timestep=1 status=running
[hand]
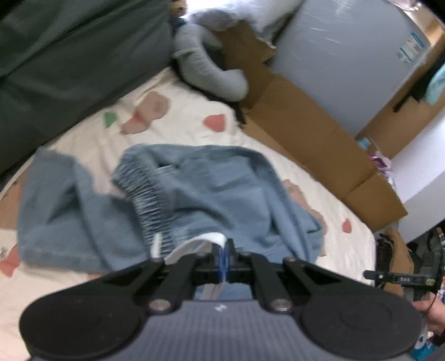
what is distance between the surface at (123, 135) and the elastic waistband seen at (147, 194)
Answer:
about 20.6 cm
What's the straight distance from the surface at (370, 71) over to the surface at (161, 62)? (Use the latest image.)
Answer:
about 62.9 cm
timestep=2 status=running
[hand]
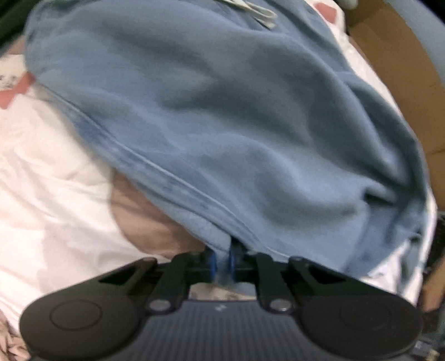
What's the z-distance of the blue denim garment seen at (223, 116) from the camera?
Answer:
about 13.0 cm
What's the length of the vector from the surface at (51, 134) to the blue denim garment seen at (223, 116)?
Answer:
about 13.2 cm
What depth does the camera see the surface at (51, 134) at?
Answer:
about 11.6 cm
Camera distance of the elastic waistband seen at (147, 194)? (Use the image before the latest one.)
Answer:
about 26.8 cm
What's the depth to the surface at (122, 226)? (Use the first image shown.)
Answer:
about 26.2 cm
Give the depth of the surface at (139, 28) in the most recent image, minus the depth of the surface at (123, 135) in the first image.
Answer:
-28.9 cm
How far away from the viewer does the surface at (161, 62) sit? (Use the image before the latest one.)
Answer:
about 40.3 cm
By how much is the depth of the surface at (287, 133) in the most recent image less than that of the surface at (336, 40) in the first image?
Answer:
30.4 cm
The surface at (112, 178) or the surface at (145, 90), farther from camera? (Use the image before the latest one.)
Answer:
the surface at (145, 90)
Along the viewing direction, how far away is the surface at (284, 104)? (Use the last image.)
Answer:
about 13.0 cm
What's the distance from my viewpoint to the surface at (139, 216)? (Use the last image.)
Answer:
about 12.4 cm
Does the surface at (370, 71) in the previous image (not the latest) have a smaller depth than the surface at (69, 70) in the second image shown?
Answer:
no
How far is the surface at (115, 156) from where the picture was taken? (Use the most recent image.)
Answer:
about 10.3 cm
